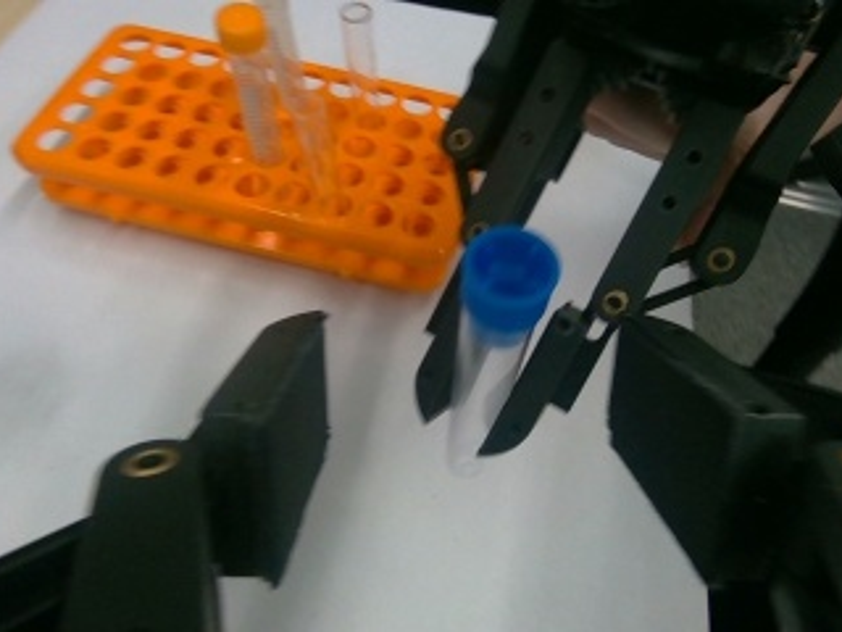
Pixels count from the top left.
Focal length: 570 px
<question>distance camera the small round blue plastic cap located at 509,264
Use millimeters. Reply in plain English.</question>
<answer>From where the picture was taken, the small round blue plastic cap located at 509,264 is about 106 millimeters away.</answer>
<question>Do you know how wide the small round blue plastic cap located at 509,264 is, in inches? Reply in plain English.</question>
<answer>The small round blue plastic cap located at 509,264 is roughly 0.6 inches across.</answer>
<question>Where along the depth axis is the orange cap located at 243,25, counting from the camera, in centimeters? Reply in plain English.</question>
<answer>The estimated depth of the orange cap located at 243,25 from the camera is 23.4 centimeters.</answer>
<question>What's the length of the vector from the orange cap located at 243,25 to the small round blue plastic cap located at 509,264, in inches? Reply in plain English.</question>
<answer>The direct distance between the orange cap located at 243,25 and the small round blue plastic cap located at 509,264 works out to 7.5 inches.</answer>
